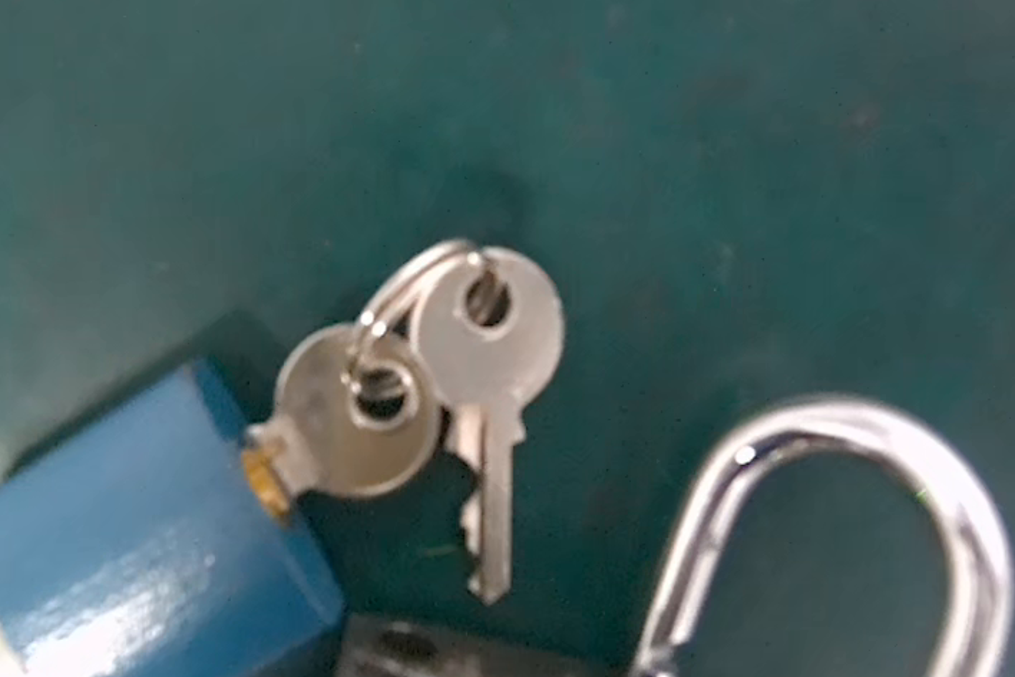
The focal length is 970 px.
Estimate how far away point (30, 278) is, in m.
0.087
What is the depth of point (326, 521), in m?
0.091
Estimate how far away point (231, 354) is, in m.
0.089
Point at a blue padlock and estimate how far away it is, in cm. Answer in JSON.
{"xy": [141, 558], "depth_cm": 8.1}
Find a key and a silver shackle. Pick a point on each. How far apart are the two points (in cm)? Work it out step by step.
Key: pixel (351, 433), depth ≈ 8.4 cm
Silver shackle: pixel (829, 420), depth ≈ 8.2 cm
Gap in the image plane ≈ 4.0 cm
Depth gap = 8.4 - 8.2 = 0.2 cm
Distance = √(gap in the image plane² + depth gap²) = √(4.0² + 0.2²) = 4.0 cm
